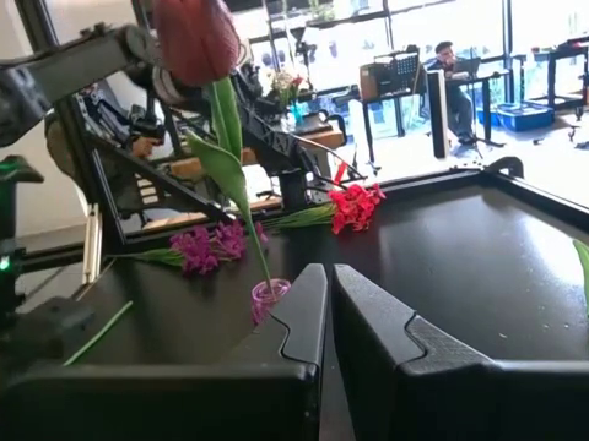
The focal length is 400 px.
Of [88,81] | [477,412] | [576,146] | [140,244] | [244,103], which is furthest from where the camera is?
[576,146]

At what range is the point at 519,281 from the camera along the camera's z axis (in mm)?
442

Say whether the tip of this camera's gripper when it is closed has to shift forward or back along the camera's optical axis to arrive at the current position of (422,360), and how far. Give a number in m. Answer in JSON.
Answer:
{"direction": "back", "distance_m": 0.050}

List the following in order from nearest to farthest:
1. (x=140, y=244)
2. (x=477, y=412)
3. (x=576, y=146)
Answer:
1. (x=477, y=412)
2. (x=140, y=244)
3. (x=576, y=146)

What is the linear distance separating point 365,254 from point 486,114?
3.67 metres

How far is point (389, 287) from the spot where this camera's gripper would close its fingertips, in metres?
0.39

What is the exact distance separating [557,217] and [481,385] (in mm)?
637

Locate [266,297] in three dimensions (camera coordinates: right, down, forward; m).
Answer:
(-0.025, 0.069, 0.360)

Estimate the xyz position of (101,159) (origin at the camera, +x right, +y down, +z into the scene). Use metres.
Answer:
(-0.358, -0.113, 0.739)

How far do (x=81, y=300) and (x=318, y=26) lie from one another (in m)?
3.59

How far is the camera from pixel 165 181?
2.555 ft

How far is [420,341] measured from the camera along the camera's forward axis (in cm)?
6.5

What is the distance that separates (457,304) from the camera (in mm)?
425

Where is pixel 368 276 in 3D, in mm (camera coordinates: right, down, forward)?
(96, 72, 516)

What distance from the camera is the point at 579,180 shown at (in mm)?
2682

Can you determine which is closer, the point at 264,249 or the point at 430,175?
the point at 264,249

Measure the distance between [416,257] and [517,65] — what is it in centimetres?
391.4

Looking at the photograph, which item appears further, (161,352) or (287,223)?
(287,223)

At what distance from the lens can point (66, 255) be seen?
798 mm

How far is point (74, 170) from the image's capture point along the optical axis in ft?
2.55

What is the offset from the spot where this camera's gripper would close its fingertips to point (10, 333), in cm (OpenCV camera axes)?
(-24.6, 7.5, 21.8)

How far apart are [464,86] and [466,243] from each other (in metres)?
3.52

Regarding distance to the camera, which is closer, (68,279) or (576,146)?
(68,279)

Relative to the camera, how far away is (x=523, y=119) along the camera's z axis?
3666mm

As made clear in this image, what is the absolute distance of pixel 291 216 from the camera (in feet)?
2.35

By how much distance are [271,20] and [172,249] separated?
3426mm

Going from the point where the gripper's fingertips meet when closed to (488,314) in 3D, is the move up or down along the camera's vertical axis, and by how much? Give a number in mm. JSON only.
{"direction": "down", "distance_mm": 77}
